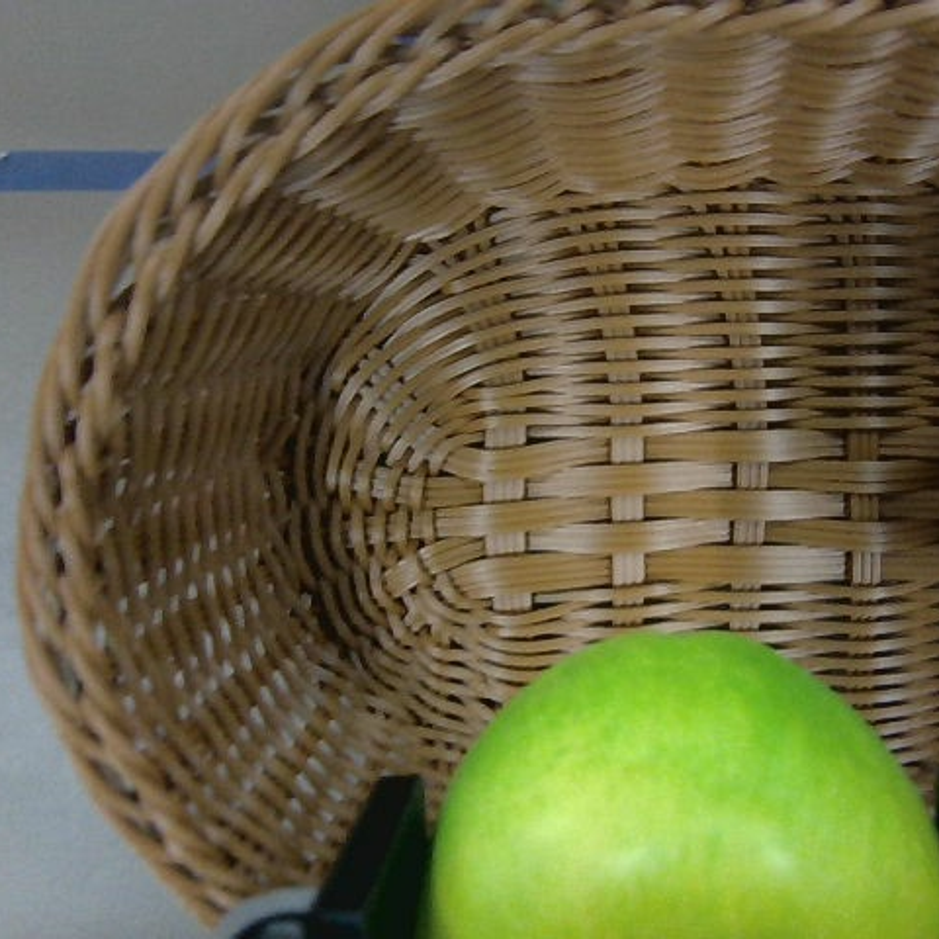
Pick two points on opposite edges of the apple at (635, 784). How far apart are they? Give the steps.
Physical size ≈ 6.8 cm
Edge pixels: (450, 784), (912, 784)
Size in the image = 912 − 450 = 462 px
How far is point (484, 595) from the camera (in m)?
0.26
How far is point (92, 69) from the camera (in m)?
0.23
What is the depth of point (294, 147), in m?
0.17
